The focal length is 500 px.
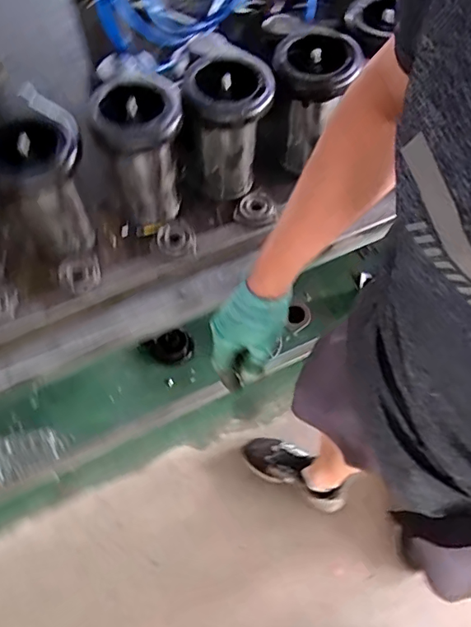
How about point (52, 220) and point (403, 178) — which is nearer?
point (403, 178)

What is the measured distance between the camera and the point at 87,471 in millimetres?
1289

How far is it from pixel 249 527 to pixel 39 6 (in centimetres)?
130.4

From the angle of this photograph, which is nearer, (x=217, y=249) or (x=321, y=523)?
(x=217, y=249)

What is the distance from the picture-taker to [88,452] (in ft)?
4.010

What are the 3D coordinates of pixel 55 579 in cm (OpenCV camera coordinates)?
(-47.4, 70.2, 130.7)

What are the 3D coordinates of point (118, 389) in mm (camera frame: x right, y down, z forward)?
(-336, 219, 1429)

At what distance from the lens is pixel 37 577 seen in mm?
1308

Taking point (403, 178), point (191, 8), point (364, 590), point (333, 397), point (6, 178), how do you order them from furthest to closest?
point (364, 590), point (191, 8), point (333, 397), point (6, 178), point (403, 178)

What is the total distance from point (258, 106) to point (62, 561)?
4.080ft

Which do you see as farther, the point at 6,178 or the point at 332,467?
the point at 332,467

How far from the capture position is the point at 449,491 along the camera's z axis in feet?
1.536

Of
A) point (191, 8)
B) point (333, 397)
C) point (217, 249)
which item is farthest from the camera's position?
point (191, 8)

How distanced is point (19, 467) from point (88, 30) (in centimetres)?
109.4

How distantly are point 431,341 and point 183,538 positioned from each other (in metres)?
1.099

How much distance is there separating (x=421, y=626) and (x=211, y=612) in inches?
19.92

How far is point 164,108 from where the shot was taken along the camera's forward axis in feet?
2.016

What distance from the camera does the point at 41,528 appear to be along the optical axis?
4.348 ft

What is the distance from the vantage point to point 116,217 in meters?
0.758

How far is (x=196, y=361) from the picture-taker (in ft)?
4.870

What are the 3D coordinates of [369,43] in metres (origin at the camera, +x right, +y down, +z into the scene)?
(0.196, -0.397, 0.728)

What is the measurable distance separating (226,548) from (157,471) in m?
0.261

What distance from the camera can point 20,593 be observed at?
4.236 ft
